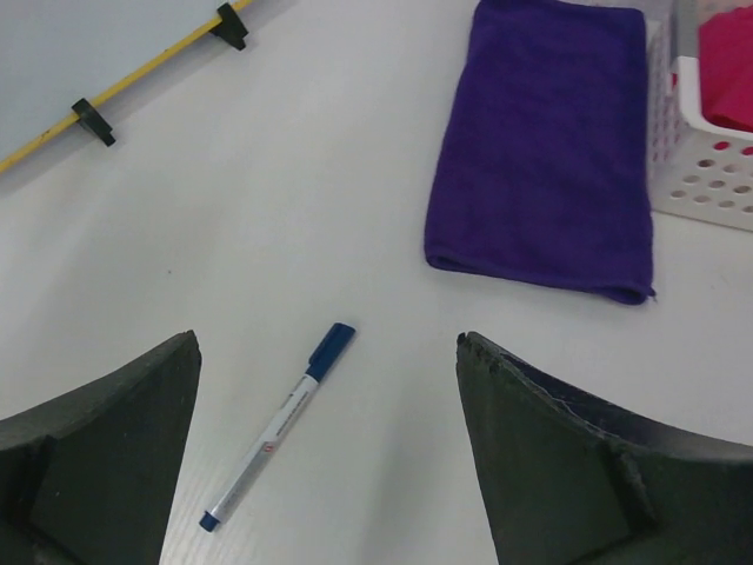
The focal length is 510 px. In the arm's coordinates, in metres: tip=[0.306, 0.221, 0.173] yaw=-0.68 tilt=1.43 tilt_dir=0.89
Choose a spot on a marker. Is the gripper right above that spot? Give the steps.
Marker: pixel (277, 424)
Spot straight below the gripper: (343, 461)
Offset right in the image ≈ -0.038 m
Offset up in the image ≈ 0.020 m
Image right, in the arm's axes = (cos(yaw), sin(yaw)) = (cos(-0.68), sin(-0.68)) = (0.778, -0.629)
Image up, in the arm's axes = (-sin(yaw), cos(yaw)) = (0.629, 0.778)
Move = offset right · image right + offset up · image up = -0.038 · (0.778, -0.629) + 0.020 · (0.629, 0.778) = (-0.017, 0.039) m
Goal = tip + move = (0.306, 0.221) + (-0.017, 0.039) = (0.289, 0.260) m
Distance to move = √((-0.017)² + 0.039²) = 0.043 m
Lined up (within 0.02 m)? 0.043 ≥ 0.02, so no
